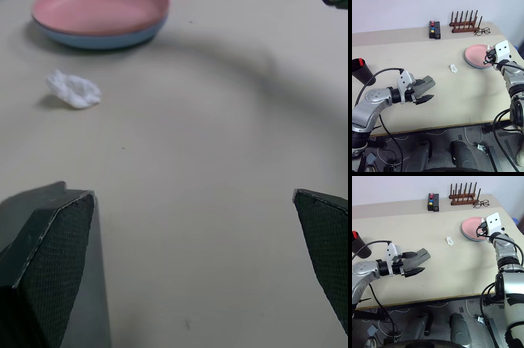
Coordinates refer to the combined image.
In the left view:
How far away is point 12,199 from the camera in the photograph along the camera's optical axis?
0.176 meters

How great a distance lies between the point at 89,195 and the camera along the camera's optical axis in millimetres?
98

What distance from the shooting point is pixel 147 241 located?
0.190 metres

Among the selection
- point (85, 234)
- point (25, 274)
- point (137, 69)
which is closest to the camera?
point (25, 274)

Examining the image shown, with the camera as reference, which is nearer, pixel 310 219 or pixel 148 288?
pixel 310 219

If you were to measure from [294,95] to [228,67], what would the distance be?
0.290ft

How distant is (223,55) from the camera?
1.221 ft

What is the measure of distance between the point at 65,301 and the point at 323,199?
0.077 metres

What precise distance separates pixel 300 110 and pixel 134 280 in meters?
0.238

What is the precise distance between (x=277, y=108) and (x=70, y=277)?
275mm

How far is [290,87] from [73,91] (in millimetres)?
237

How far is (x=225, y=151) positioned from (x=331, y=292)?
0.579ft

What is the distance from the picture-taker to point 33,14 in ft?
1.264

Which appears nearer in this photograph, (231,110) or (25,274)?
(25,274)

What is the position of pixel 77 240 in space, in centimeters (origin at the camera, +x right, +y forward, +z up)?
(-2.8, 8.3, -2.0)

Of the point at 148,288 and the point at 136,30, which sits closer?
the point at 148,288

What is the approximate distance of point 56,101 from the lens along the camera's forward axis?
0.298m

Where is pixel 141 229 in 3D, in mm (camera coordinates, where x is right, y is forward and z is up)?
(-22, 196, -38)

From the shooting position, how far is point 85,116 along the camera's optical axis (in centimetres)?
28.1

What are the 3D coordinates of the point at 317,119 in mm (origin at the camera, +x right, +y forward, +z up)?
(144, 287, 54)

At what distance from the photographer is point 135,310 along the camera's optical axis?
16.0 cm

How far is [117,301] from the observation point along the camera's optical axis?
0.535ft

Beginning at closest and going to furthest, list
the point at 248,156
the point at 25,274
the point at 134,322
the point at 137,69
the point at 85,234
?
the point at 25,274 < the point at 85,234 < the point at 134,322 < the point at 248,156 < the point at 137,69
